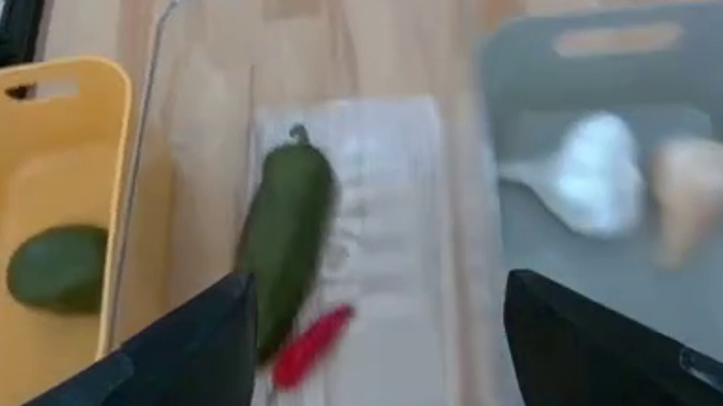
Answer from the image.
**Is the gripper going to be short of the grey-blue basket @ (656,209) even after moving 8 centimeters in the direction it points?
A. No B. Yes**
B

**Describe the move, relative to the hand, that would put the fingertips at the small red chili.
A. left by 1.8 centimeters, down by 12.7 centimeters and forward by 17.6 centimeters B. left by 1.8 centimeters, up by 12.7 centimeters and forward by 17.6 centimeters**
A

**Quick sanity check: is the green cucumber closer than 30 centimeters to the end effector tips?
A. No B. Yes**
B

**Sideways adjustment for the grey-blue basket @ (656,209)?
A. right by 16.0 centimeters B. left by 16.0 centimeters**
A

**Give me the fingertip distance to the orange basket @ (0,228).
A. 35.8 centimeters B. 71.4 centimeters**
A

